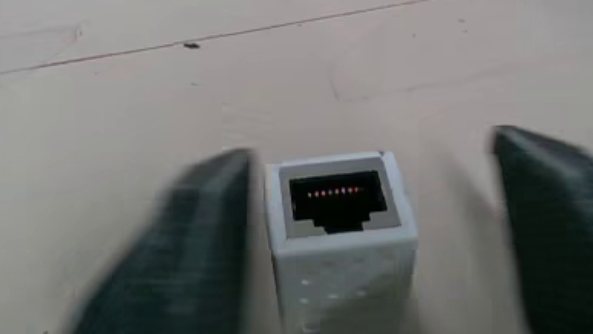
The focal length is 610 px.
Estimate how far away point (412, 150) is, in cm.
13.4
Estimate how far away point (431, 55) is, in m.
0.17
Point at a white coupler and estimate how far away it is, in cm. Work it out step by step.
Pixel: (340, 258)
Edge pixels: (275, 272), (416, 253)
Span in pixels = sqrt((416 - 275)^2 + (272 - 253)^2) = 142 px
True span: about 2.0 cm
Depth = focal length * true span / span in pixels = 610 * 2.0 / 142 = 8.6 cm
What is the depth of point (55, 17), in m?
0.19
